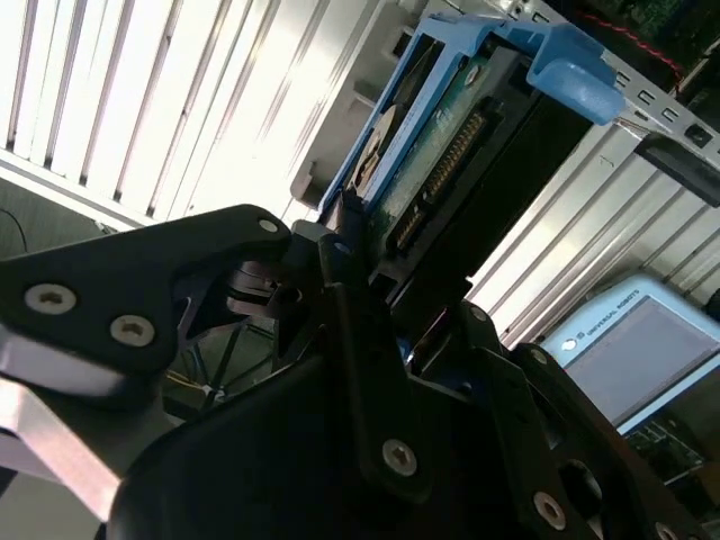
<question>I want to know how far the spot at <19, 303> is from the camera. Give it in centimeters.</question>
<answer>6 cm.</answer>
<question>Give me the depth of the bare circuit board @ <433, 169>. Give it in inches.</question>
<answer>5 in.</answer>
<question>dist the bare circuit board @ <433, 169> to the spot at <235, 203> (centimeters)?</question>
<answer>44 cm.</answer>
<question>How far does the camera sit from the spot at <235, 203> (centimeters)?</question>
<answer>52 cm.</answer>
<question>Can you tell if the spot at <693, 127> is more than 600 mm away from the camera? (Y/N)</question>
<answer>N.</answer>
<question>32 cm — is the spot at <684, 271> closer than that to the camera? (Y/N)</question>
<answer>N.</answer>
